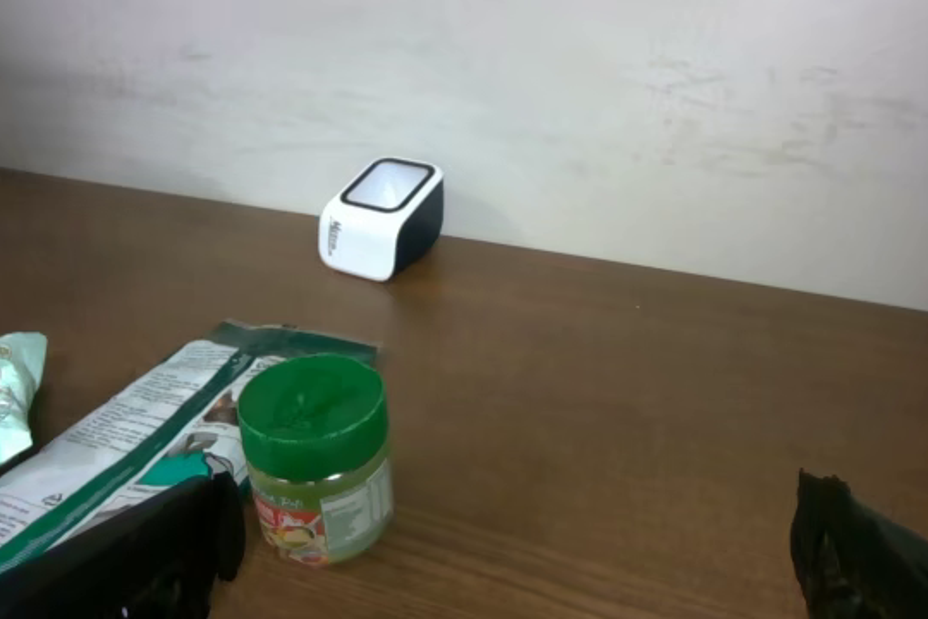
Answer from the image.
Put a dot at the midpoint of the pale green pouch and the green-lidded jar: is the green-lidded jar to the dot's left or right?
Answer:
right
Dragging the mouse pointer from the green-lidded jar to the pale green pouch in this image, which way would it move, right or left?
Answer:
left
